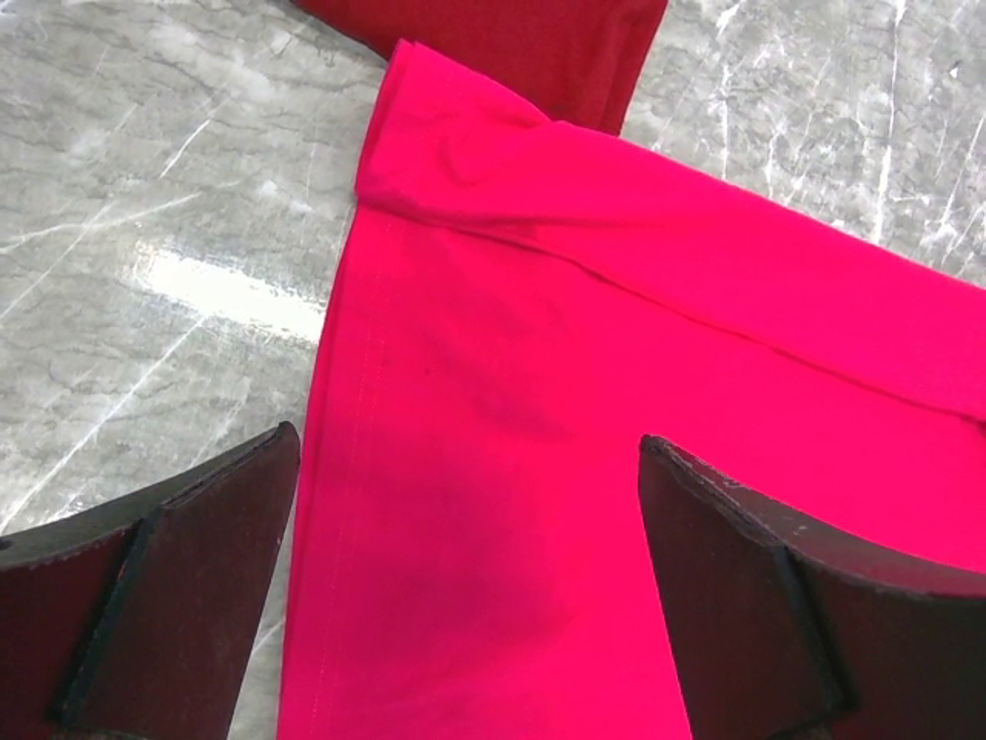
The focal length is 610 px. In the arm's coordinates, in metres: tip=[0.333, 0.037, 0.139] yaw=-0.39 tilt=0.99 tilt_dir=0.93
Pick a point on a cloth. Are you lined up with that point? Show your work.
Cloth: at (556, 296)
Where the gripper would land if it went straight down: (379, 428)
Error right in the image: about 0.083 m
Error up in the image: about 0.063 m
Image right, in the arm's axes = (cos(yaw), sin(yaw)) = (cos(-0.39), sin(-0.39)) = (0.925, -0.380)
Image up, in the arm's axes = (-sin(yaw), cos(yaw)) = (0.380, 0.925)
Move = error right * image right + error up * image up = 0.083 * (0.925, -0.380) + 0.063 * (0.380, 0.925) = (0.101, 0.027) m
Goal = tip + move = (0.333, 0.037) + (0.101, 0.027) = (0.434, 0.064) m
Distance to move = sqrt(0.101^2 + 0.027^2) = 0.105 m
Lined up (within 0.02 m)? 0.105 >= 0.02, so no
